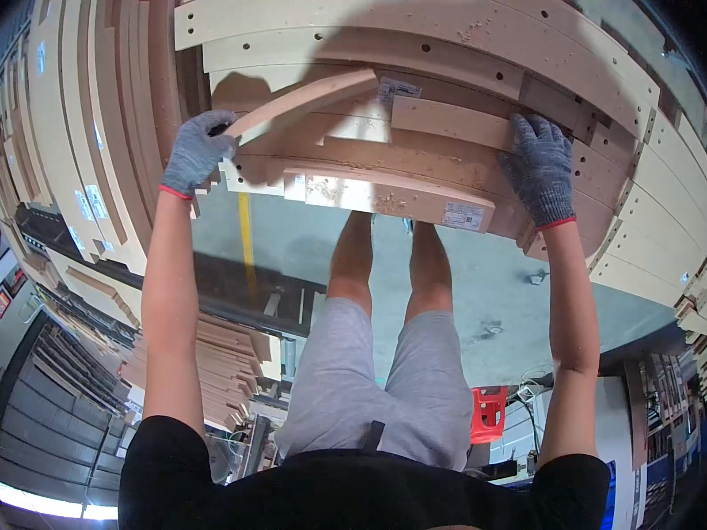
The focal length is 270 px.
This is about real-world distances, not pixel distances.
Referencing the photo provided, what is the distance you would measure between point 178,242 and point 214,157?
0.400 feet

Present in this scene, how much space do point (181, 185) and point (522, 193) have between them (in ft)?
1.508

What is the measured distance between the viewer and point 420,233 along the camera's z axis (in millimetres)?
859

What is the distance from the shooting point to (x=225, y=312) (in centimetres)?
139.0

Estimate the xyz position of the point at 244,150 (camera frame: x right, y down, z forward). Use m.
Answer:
(-0.182, -0.198, 0.408)

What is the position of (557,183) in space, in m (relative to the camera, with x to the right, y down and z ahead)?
(0.276, -0.111, 0.278)

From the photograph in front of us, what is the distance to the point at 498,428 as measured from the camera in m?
1.640

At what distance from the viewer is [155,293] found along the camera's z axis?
28.3 centimetres

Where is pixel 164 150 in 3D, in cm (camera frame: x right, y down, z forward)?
(-30.5, -19.3, 33.7)

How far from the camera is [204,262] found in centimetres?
137.8

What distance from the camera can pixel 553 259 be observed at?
30.7 cm

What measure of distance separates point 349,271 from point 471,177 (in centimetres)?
42.6

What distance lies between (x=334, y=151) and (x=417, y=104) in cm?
15.4

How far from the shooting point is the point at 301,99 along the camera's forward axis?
0.972ft

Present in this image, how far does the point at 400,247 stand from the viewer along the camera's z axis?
4.169 ft

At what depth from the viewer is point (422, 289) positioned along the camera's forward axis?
70.1cm
